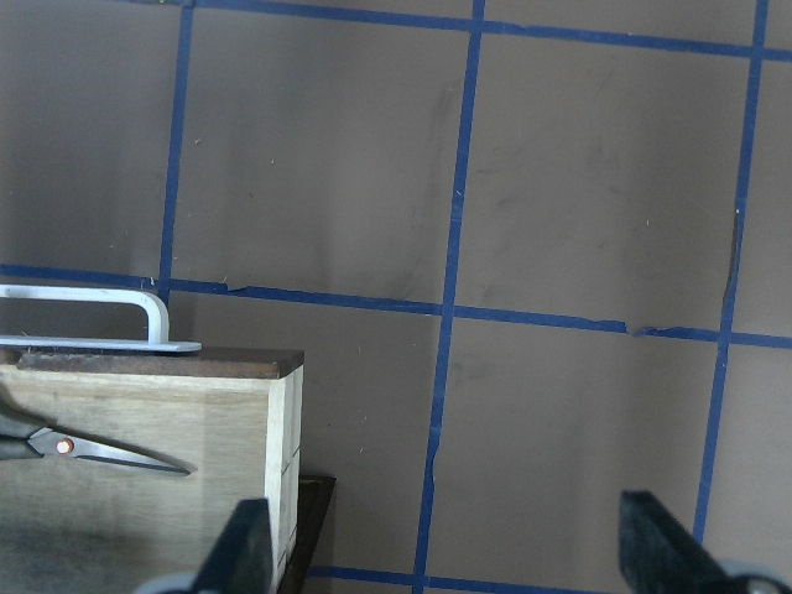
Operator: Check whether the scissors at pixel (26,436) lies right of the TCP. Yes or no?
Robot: no
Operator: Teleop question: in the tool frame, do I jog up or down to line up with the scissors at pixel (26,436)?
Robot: Move the gripper down.
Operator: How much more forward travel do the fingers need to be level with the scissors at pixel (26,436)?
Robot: 0.206 metres more.
